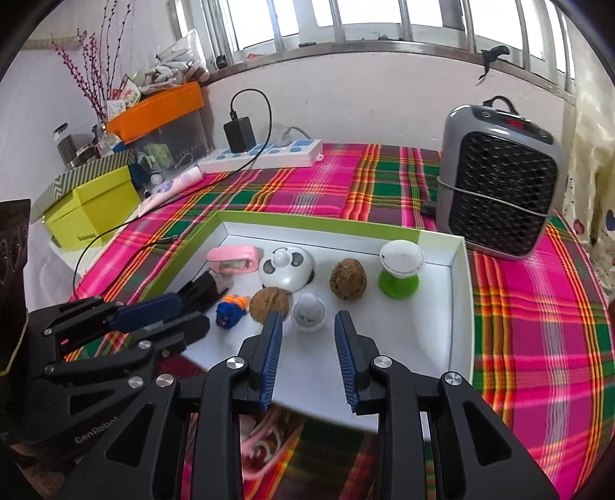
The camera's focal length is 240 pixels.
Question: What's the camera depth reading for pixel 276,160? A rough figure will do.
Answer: 372 millimetres, roughly.

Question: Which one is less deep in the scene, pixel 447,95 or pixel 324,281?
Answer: Pixel 324,281 is in front.

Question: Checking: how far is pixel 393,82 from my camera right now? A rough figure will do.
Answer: The depth is 351 millimetres.

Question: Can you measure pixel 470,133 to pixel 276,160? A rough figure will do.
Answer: Close to 309 millimetres.

